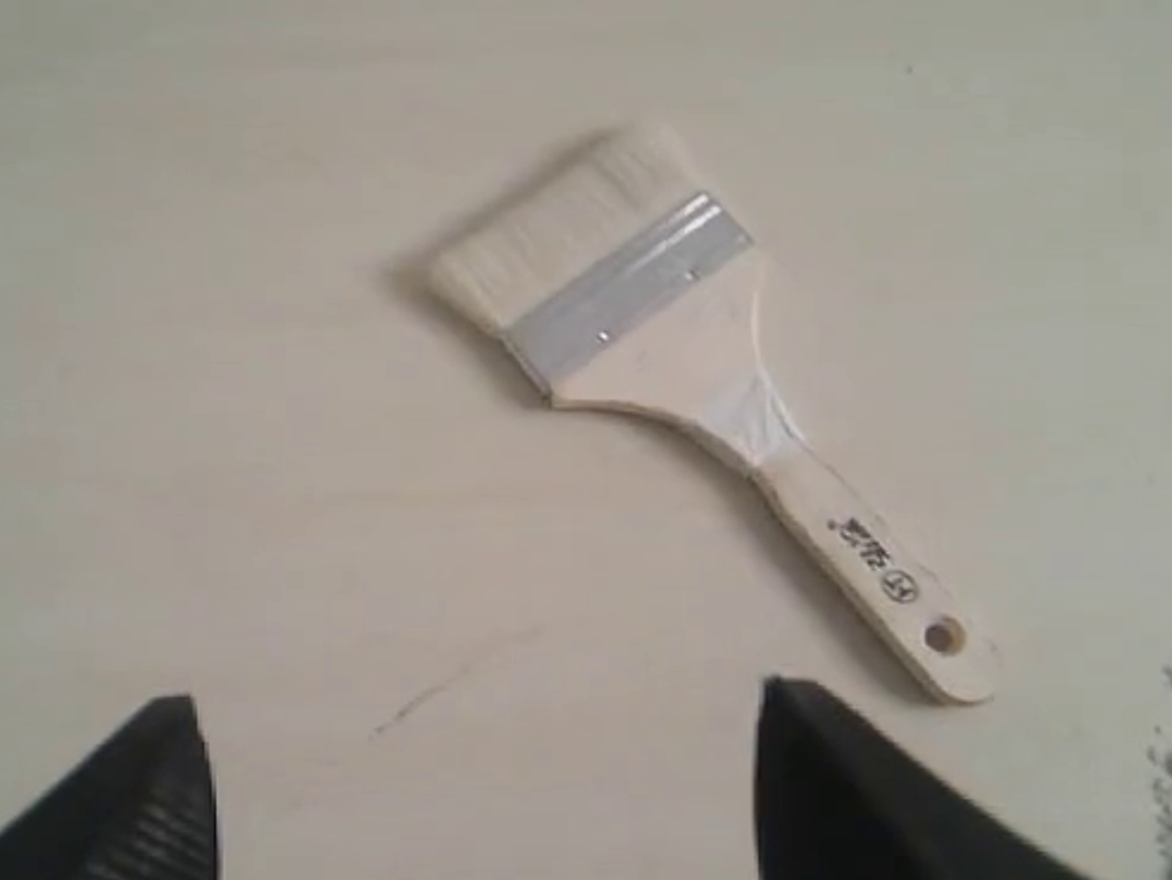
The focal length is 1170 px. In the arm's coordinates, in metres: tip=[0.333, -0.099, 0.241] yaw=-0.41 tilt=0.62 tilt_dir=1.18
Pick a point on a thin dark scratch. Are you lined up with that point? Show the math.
Thin dark scratch: at (440, 688)
Where the gripper would land if lowered vertically: (486, 774)
Gap right in the picture ≈ -0.015 m
Gap up in the picture ≈ 0.027 m
Picture right, in the arm's axes = (cos(yaw), sin(yaw)) = (cos(-0.41), sin(-0.41)) = (0.917, -0.399)
Picture up, in the arm's axes = (-sin(yaw), cos(yaw)) = (0.399, 0.917)
Move = gap right * picture right + gap up * picture up = -0.015 * (0.917, -0.399) + 0.027 * (0.399, 0.917) = (-0.003, 0.031) m
Goal = tip + move = (0.333, -0.099) + (-0.003, 0.031) = (0.330, -0.068) m
Length of the move = sqrt((-0.003)^2 + 0.031^2) = 0.031 m
Lined up (within 0.02 m)? 0.031 >= 0.02, so no
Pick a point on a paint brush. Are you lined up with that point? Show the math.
Paint brush: at (690, 372)
Where the gripper would land if lowered vertically: (486, 774)
Gap right in the picture ≈ 0.072 m
Gap up in the picture ≈ 0.137 m
Picture right, in the arm's axes = (cos(yaw), sin(yaw)) = (cos(-0.41), sin(-0.41)) = (0.917, -0.399)
Picture up, in the arm's axes = (-sin(yaw), cos(yaw)) = (0.399, 0.917)
Move = gap right * picture right + gap up * picture up = 0.072 * (0.917, -0.399) + 0.137 * (0.399, 0.917) = (0.121, 0.097) m
Goal = tip + move = (0.333, -0.099) + (0.121, 0.097) = (0.454, -0.002) m
Length of the move = sqrt(0.121^2 + 0.097^2) = 0.155 m
Lined up (within 0.02 m)? 0.155 >= 0.02, so no
